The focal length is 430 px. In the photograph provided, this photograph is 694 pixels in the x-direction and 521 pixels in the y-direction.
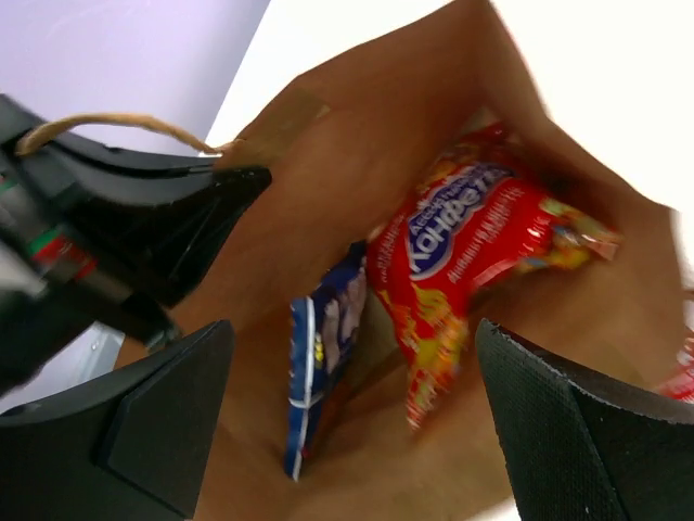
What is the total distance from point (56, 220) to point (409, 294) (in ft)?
0.754

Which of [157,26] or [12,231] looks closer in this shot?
[12,231]

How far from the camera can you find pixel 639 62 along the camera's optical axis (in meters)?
0.374

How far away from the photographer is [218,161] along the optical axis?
0.628ft

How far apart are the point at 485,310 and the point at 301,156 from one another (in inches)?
6.63

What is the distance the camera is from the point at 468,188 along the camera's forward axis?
0.994 ft

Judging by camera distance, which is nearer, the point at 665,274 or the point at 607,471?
the point at 607,471

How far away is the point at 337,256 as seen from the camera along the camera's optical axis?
0.402 meters

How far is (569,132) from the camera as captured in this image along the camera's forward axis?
0.397 metres

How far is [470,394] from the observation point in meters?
0.273

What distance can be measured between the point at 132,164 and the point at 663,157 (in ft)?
1.331

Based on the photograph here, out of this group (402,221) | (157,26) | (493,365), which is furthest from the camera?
(157,26)

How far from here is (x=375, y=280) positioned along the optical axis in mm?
383

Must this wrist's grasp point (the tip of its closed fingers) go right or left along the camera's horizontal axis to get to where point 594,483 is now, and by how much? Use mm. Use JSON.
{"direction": "right", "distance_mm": 44}

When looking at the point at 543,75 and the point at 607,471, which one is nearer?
the point at 607,471

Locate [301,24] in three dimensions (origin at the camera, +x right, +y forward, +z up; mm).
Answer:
(-70, 549, 315)

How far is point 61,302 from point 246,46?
59.1cm

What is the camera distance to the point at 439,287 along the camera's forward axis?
0.293 metres

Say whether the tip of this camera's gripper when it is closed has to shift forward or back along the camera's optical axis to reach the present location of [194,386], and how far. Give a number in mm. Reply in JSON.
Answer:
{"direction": "back", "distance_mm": 36}

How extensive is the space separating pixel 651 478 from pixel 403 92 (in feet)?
0.744

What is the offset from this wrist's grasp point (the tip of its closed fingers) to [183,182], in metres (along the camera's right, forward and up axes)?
(-0.071, 0.030, 0.054)

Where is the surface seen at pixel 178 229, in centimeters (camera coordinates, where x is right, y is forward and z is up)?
(-7.7, 18.5, 1.6)

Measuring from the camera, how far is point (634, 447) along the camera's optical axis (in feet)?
0.208

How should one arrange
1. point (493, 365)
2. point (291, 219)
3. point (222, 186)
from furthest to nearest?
1. point (291, 219)
2. point (222, 186)
3. point (493, 365)

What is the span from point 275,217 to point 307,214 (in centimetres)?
3.0

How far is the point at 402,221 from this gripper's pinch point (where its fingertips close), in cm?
21.7

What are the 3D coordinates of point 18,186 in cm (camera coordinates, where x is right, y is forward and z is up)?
(-11.2, 14.0, 2.7)
